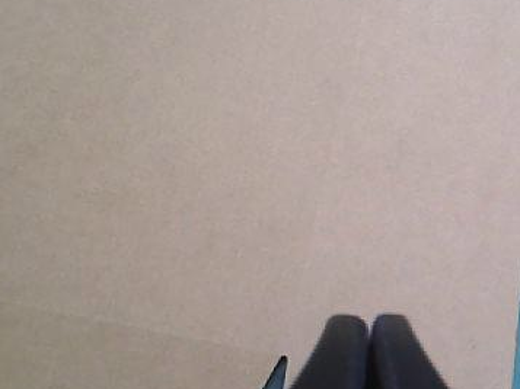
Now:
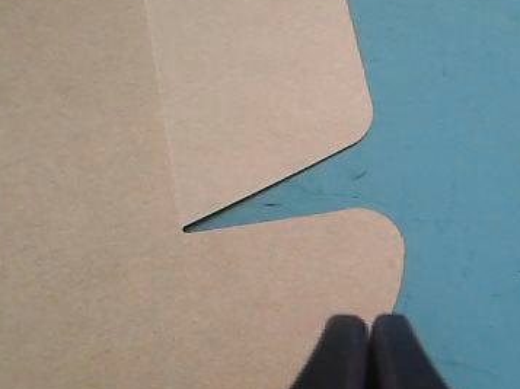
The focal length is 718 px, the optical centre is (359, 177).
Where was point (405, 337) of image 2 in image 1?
on the gripper
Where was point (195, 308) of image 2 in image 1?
out of view
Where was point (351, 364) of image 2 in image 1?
on the gripper
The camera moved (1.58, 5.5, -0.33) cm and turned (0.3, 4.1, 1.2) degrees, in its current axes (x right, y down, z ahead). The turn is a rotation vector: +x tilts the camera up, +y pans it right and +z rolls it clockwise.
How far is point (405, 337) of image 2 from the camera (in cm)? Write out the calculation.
Same point in image 1: it moves with the camera, so can't triangulate
Depth by eye ~ 10.7 cm
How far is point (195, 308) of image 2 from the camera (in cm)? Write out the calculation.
Same point in image 1: out of view, so can't triangulate
Depth by eye ~ 30.4 cm
